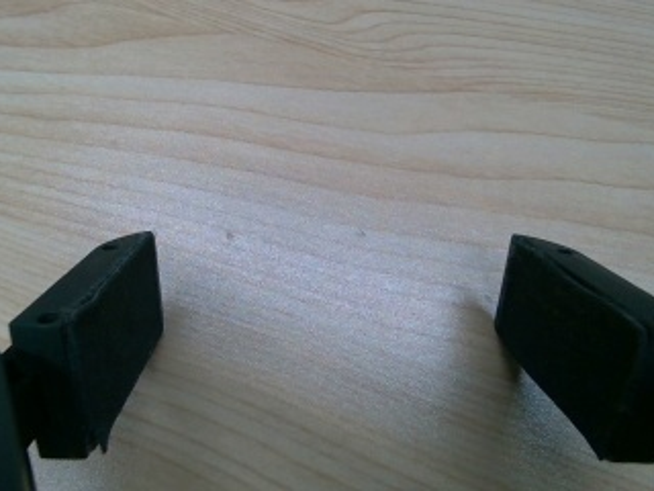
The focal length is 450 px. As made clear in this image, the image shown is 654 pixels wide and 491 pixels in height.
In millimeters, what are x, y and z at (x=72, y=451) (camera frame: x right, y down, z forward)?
(-37, 30, 61)

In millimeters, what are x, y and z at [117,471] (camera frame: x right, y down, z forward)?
(-41, 45, 84)

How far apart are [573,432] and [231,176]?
0.322ft

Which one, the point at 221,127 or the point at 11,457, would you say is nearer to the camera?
the point at 11,457

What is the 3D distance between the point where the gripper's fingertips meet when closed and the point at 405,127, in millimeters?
50

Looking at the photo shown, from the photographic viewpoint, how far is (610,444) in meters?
0.07

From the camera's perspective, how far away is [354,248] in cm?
11.1

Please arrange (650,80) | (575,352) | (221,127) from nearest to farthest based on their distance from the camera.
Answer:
(575,352)
(221,127)
(650,80)

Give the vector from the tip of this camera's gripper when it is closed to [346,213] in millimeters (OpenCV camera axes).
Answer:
(5, -15, 3)

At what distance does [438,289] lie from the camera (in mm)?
108

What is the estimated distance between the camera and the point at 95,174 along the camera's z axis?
0.381 ft

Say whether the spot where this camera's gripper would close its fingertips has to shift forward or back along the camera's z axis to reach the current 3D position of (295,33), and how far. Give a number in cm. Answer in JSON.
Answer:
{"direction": "forward", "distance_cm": 3.5}

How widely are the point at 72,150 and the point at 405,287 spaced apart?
9.8 cm

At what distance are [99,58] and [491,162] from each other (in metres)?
0.12

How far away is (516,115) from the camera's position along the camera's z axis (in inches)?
5.36

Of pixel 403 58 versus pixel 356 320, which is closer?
pixel 356 320

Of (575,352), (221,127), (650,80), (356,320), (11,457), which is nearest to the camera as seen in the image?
(11,457)

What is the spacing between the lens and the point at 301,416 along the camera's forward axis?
92 millimetres

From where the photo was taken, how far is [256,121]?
5.06 inches

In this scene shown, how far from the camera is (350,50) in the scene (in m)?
0.14

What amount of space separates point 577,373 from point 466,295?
1.44 inches

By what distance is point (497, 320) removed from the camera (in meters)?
0.10

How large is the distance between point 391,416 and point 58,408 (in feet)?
0.21

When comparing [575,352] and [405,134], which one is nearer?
[575,352]

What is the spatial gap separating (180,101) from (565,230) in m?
0.11

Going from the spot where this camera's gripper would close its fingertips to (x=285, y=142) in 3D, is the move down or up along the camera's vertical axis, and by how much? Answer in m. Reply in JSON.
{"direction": "up", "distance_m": 0.036}

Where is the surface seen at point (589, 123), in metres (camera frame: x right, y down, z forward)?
(0.077, -0.036, 0.137)
